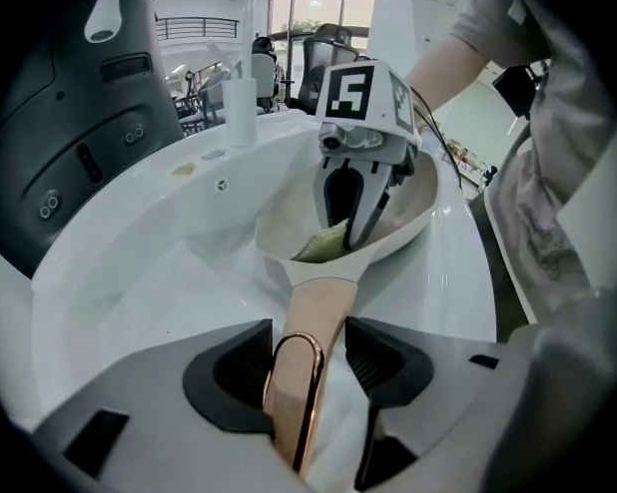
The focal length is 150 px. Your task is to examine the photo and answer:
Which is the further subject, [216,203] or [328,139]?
[216,203]

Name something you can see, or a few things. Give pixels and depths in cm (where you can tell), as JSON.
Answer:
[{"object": "pan bowl", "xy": [411, 200]}, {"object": "scrubber", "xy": [325, 243], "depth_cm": 15.2}]

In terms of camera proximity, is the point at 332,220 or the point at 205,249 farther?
the point at 205,249

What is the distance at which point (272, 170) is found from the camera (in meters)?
0.286

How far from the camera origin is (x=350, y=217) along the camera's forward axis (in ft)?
0.541

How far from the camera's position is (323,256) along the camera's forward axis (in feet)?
0.520

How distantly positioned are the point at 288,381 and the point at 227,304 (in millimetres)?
93

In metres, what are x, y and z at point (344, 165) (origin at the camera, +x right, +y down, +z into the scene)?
(0.042, -0.095, 0.161)

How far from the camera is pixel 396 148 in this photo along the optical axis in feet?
0.380

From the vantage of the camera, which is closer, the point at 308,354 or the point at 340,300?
the point at 308,354

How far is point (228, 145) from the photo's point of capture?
223 millimetres

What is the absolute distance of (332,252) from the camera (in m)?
0.165

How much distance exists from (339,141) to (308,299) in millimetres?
156

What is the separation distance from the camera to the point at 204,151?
0.678ft

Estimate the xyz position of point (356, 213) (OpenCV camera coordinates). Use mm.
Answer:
(52, -36, 157)

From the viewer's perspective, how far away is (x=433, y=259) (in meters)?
0.155

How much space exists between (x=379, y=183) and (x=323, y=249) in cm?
8.9

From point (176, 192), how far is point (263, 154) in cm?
16.6
